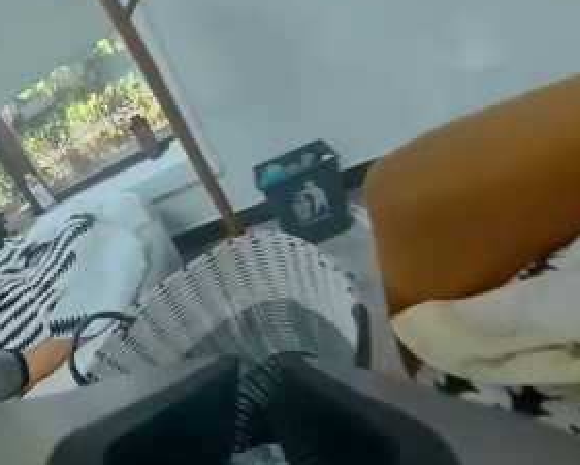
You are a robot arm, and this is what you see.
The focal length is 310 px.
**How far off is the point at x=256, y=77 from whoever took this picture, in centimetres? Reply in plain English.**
Roughly 93.8 cm from the viewpoint.

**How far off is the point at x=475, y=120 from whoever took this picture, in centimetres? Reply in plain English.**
Roughly 26.9 cm from the viewpoint.

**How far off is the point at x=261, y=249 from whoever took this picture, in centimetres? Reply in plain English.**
Roughly 50.4 cm from the viewpoint.

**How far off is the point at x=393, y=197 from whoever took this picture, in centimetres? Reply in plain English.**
Roughly 27.3 cm from the viewpoint.

